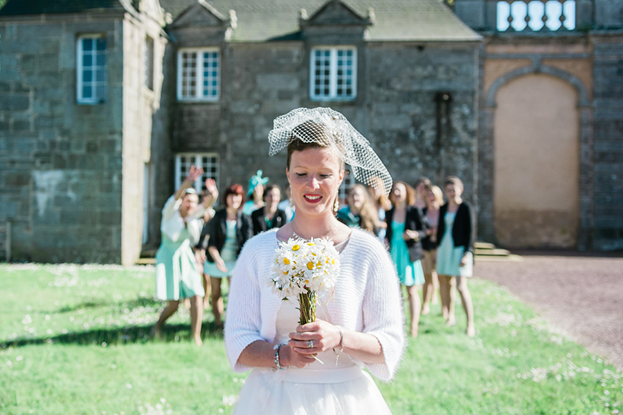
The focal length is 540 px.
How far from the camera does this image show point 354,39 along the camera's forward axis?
16.5 m

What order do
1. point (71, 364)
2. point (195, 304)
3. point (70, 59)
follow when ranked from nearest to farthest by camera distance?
point (71, 364)
point (195, 304)
point (70, 59)

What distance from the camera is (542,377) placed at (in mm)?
5465

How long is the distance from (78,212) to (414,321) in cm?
1056

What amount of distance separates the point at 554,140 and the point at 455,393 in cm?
1766

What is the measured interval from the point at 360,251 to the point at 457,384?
3564mm

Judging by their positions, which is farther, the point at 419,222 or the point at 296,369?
the point at 419,222

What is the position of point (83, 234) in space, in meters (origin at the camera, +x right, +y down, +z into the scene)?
(-6.12, 0.73, 14.38)

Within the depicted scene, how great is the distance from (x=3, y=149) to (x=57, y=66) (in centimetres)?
279

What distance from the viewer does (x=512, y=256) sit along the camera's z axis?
56.3 feet

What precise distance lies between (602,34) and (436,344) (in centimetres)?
1744

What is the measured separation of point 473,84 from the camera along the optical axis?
16422mm

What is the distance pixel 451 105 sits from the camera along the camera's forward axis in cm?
1648

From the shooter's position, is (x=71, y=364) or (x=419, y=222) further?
(x=419, y=222)

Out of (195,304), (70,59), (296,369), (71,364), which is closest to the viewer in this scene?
(296,369)

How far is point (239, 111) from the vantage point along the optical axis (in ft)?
55.4

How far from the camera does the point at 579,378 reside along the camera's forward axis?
5402mm

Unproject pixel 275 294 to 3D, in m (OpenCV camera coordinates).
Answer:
(-0.15, 0.37, 2.26)

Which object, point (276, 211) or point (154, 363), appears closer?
point (154, 363)

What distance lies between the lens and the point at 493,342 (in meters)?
6.91

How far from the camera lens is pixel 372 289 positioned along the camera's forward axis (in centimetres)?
233

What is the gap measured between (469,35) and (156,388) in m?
14.6

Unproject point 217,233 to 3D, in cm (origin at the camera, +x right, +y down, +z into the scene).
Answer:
(-130, 36, 741)
